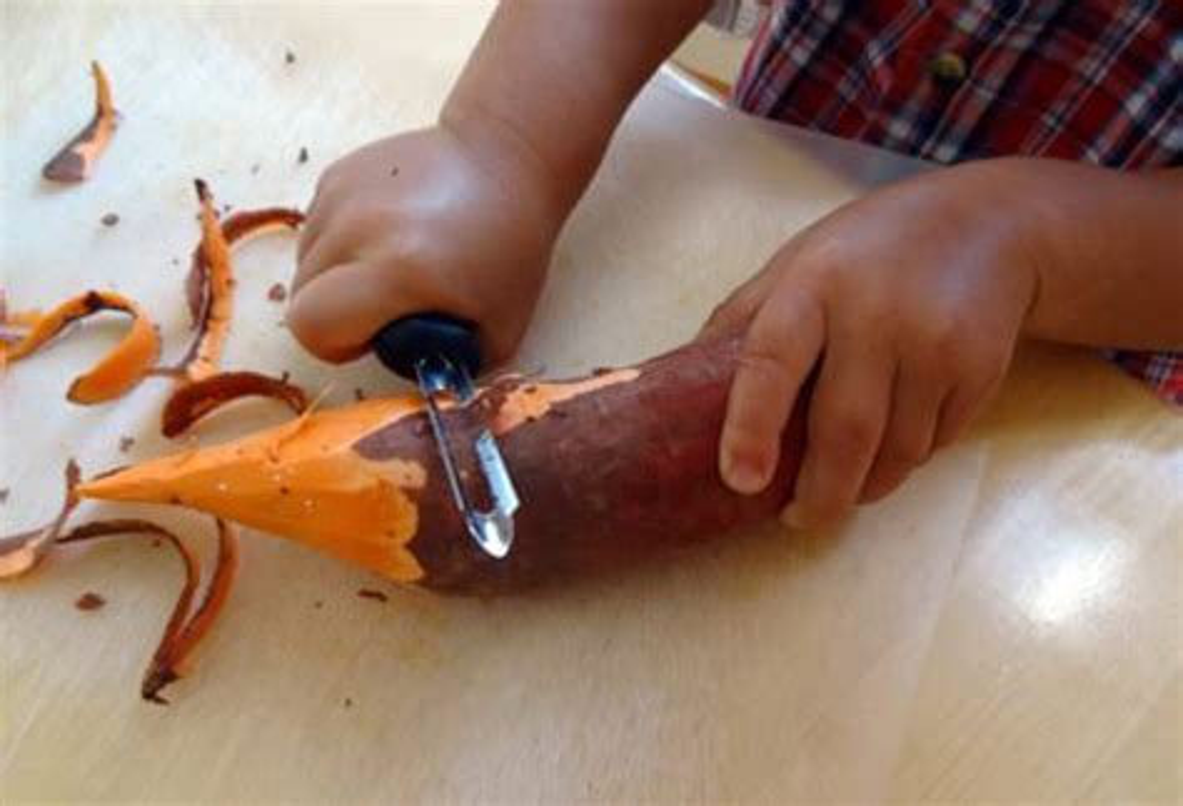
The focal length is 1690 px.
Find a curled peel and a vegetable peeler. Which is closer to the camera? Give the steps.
Curled peel: at (220, 278), depth ≈ 50.2 cm
Vegetable peeler: at (452, 378), depth ≈ 44.7 cm
Comparison: 44.7 < 50.2
Answer: vegetable peeler
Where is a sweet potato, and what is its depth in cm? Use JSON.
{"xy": [552, 452], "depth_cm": 42.7}
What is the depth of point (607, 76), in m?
0.517
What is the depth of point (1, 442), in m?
0.475
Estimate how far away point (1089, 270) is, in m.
0.464
